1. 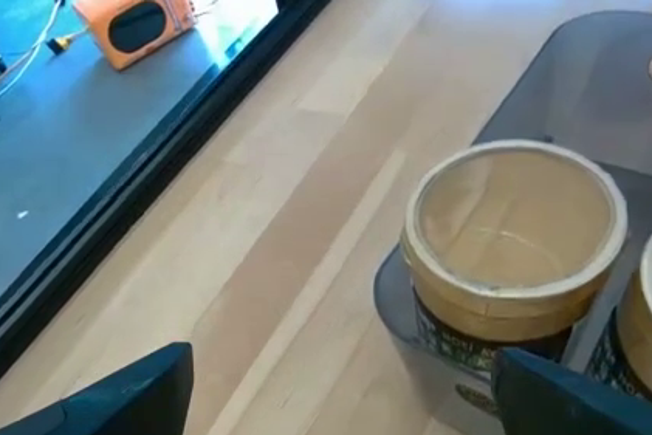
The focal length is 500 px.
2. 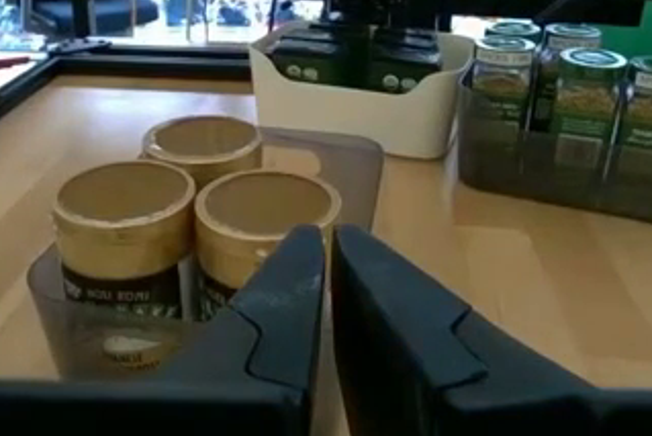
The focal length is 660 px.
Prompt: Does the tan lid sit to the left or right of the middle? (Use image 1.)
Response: Right

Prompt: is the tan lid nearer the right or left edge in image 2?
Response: Left

